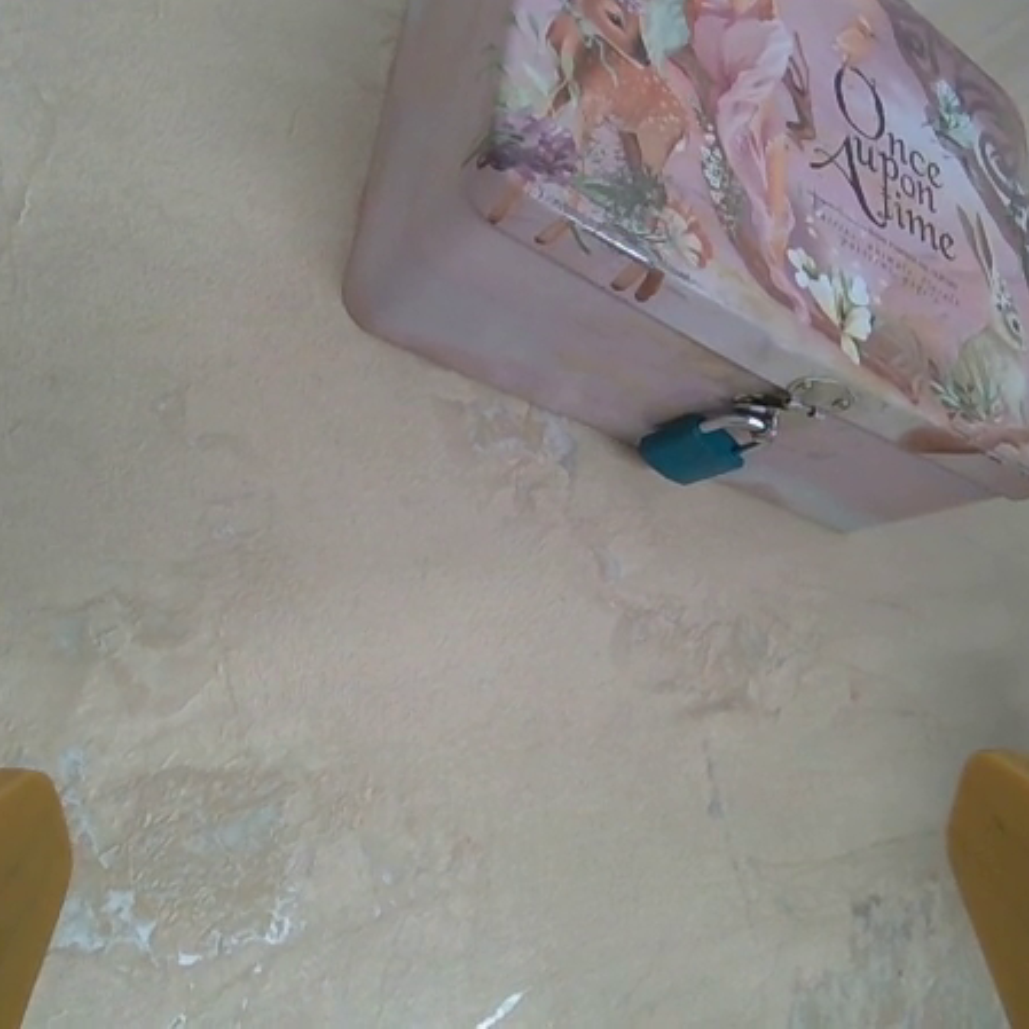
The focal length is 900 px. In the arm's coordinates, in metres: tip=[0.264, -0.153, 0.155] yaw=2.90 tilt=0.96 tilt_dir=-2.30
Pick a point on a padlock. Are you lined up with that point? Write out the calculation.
Padlock: pixel (695, 452)
Where the gripper would land, going straight down: (155, 795)
Gap right in the picture ~ 0.147 m
Gap up in the picture ~ 0.106 m
Picture right, in the arm's axes = (cos(yaw), sin(yaw)) = (cos(2.90), sin(2.90)) = (-0.971, 0.239)
Picture up, in the arm's axes = (-sin(yaw), cos(yaw)) = (-0.239, -0.971)
Move = gap right * picture right + gap up * picture up = 0.147 * (-0.971, 0.239) + 0.106 * (-0.239, -0.971) = (-0.168, -0.068) m
Target = tip + move = (0.264, -0.153) + (-0.168, -0.068) = (0.096, -0.221) m
Distance to move = sqrt((-0.168)**2 + (-0.068)**2) = 0.181 m
Lined up (within 0.02 m)? 0.181 >= 0.02, so no
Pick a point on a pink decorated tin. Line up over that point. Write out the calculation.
Pink decorated tin: pixel (727, 184)
Where the gripper would land, going straight down: (155, 795)
Gap right in the picture ~ 0.107 m
Gap up in the picture ~ 0.157 m
Picture right, in the arm's axes = (cos(yaw), sin(yaw)) = (cos(2.90), sin(2.90)) = (-0.971, 0.239)
Picture up, in the arm's axes = (-sin(yaw), cos(yaw)) = (-0.239, -0.971)
Move = gap right * picture right + gap up * picture up = 0.107 * (-0.971, 0.239) + 0.157 * (-0.239, -0.971) = (-0.141, -0.127) m
Target = tip + move = (0.264, -0.153) + (-0.141, -0.127) = (0.123, -0.280) m
Distance to move = sqrt((-0.141)**2 + (-0.127)**2) = 0.190 m
Lined up already (within 0.02 m)? 0.190 >= 0.02, so no
